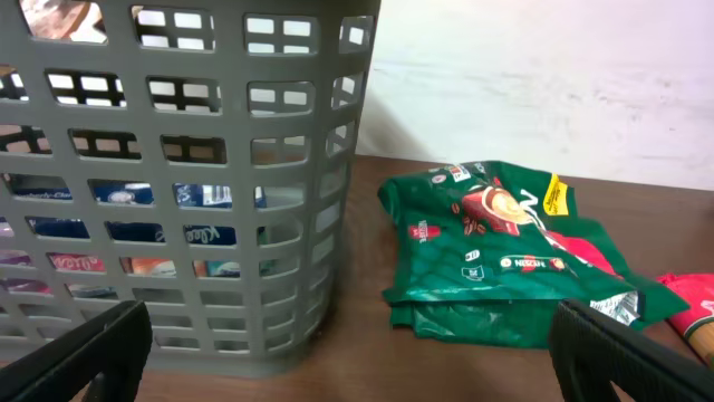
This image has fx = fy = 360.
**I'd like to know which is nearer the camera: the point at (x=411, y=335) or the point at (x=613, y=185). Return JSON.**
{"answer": "point at (x=411, y=335)"}

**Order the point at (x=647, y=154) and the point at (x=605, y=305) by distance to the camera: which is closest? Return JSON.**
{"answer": "point at (x=605, y=305)"}

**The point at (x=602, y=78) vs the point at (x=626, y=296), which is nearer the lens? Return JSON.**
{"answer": "point at (x=626, y=296)"}

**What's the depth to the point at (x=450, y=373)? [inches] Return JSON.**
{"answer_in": 10.9}

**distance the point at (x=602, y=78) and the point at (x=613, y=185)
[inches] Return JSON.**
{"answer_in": 6.9}

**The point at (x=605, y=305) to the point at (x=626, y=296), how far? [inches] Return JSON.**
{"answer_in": 0.8}

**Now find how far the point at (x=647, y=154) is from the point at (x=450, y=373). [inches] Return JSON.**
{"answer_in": 21.2}

